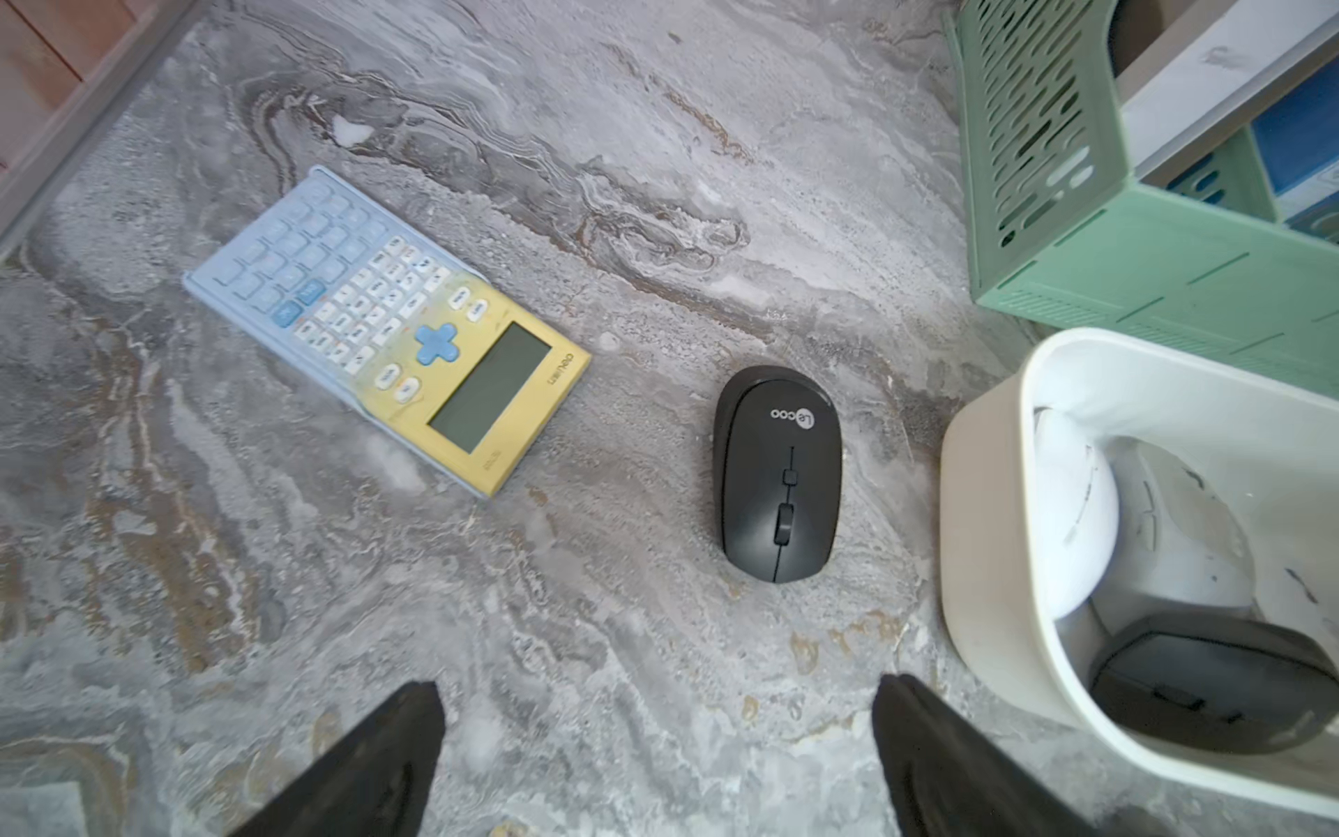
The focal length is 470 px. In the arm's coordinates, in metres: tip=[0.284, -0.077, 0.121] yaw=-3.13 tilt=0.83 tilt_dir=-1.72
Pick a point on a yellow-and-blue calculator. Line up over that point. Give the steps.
Yellow-and-blue calculator: pixel (332, 283)
Going straight down, the gripper lands at: (613, 648)
Error right in the image ≈ -0.132 m
Error up in the image ≈ 0.145 m
Image right, in the arm's axes = (cos(yaw), sin(yaw)) = (cos(-3.13), sin(-3.13)) = (-1.000, -0.012)
Image up, in the arm's axes = (-sin(yaw), cos(yaw)) = (0.012, -1.000)
Move = error right * image right + error up * image up = -0.132 * (-1.000, -0.012) + 0.145 * (0.012, -1.000) = (0.134, -0.143) m
New position = tip + move = (0.284, -0.077) + (0.134, -0.143) = (0.418, -0.220) m
Length of the move = sqrt(0.134^2 + (-0.143)^2) = 0.196 m
Lined up to begin with (within 0.02 m)? 0.196 >= 0.02, so no
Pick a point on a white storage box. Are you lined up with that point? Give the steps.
White storage box: pixel (1178, 408)
Going straight down, the gripper lands at: (613, 648)
Error right in the image ≈ 0.270 m
Error up in the image ≈ 0.100 m
Image right, in the arm's axes = (cos(yaw), sin(yaw)) = (cos(-3.13), sin(-3.13)) = (-1.000, -0.012)
Image up, in the arm's axes = (-sin(yaw), cos(yaw)) = (0.012, -1.000)
Move = error right * image right + error up * image up = 0.270 * (-1.000, -0.012) + 0.100 * (0.012, -1.000) = (-0.269, -0.103) m
New position = tip + move = (0.284, -0.077) + (-0.269, -0.103) = (0.015, -0.180) m
Length of the move = sqrt((-0.269)^2 + (-0.103)^2) = 0.288 m
Lined up (within 0.02 m)? 0.288 >= 0.02, so no
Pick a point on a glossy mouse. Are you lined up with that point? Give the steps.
Glossy mouse: pixel (778, 431)
Going straight down, the gripper lands at: (613, 648)
Error right in the image ≈ 0.068 m
Error up in the image ≈ 0.084 m
Image right, in the arm's axes = (cos(yaw), sin(yaw)) = (cos(-3.13), sin(-3.13)) = (-1.000, -0.012)
Image up, in the arm's axes = (-sin(yaw), cos(yaw)) = (0.012, -1.000)
Move = error right * image right + error up * image up = 0.068 * (-1.000, -0.012) + 0.084 * (0.012, -1.000) = (-0.067, -0.085) m
New position = tip + move = (0.284, -0.077) + (-0.067, -0.085) = (0.217, -0.162) m
Length of the move = sqrt((-0.067)^2 + (-0.085)^2) = 0.108 m
Lined up (within 0.02 m)? 0.108 >= 0.02, so no
